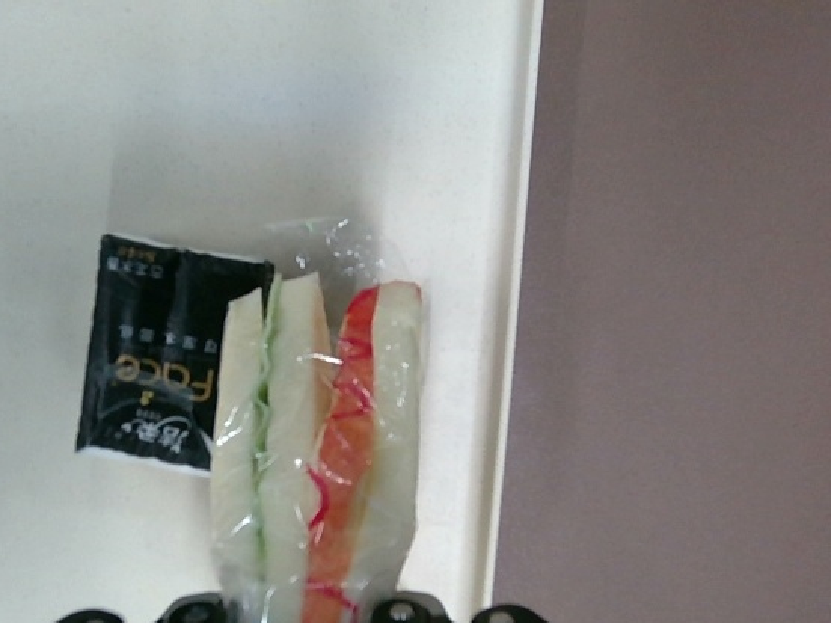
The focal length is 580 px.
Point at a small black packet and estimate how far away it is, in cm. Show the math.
Position in the image: (153, 395)
Endpoints: (154, 459), (188, 249)
Apparent span = sqrt((188 - 154)**2 + (459 - 249)**2) = 213 px
Real span ~ 6.9 cm
Depth = focal length * real span / apparent span = 580 * 6.9 / 213 = 18.8 cm
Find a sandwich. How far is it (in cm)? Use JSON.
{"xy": [315, 468], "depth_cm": 13.0}
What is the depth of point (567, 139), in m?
0.207
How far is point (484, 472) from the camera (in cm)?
22.2
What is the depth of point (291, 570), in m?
0.119
